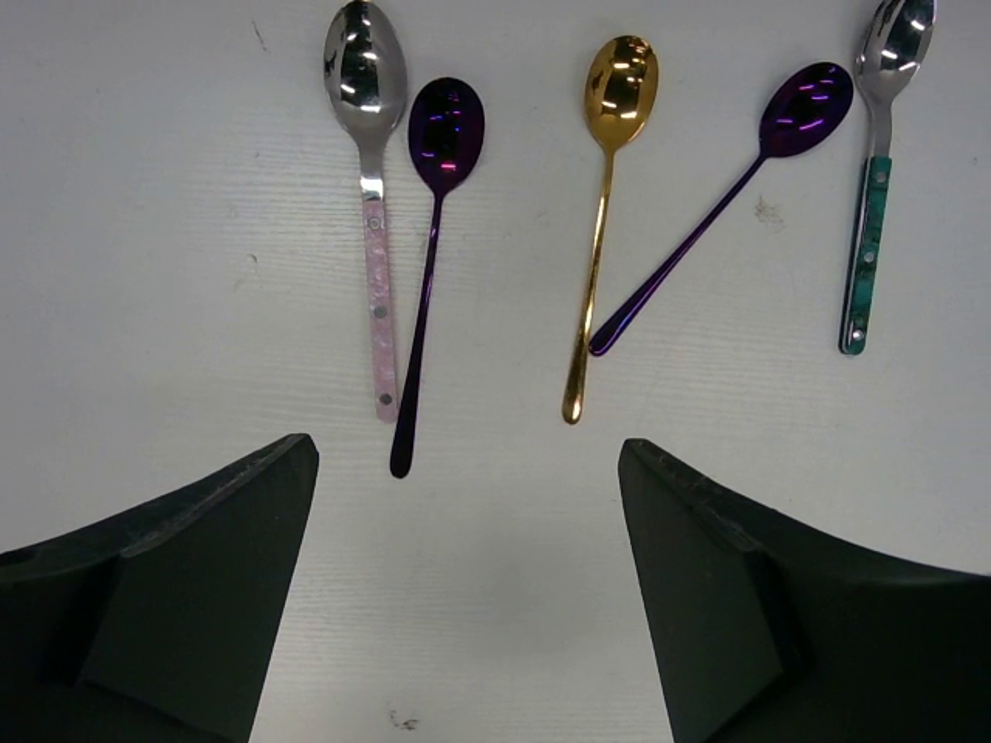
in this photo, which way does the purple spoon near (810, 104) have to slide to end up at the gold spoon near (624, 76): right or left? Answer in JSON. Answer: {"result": "left"}
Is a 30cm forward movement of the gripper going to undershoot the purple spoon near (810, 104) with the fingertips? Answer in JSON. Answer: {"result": false}
